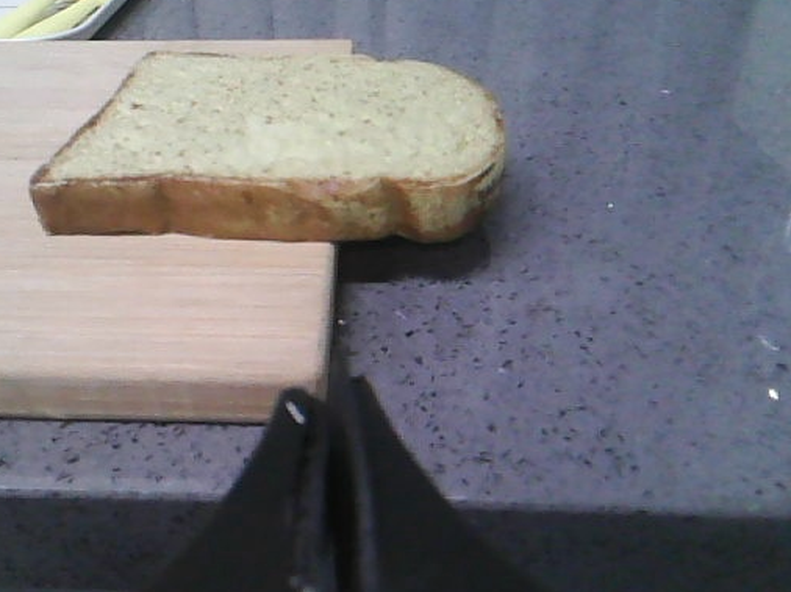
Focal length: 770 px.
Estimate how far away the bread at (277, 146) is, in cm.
24.6
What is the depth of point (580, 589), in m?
0.18
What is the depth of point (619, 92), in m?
0.36
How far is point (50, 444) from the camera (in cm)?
18.6
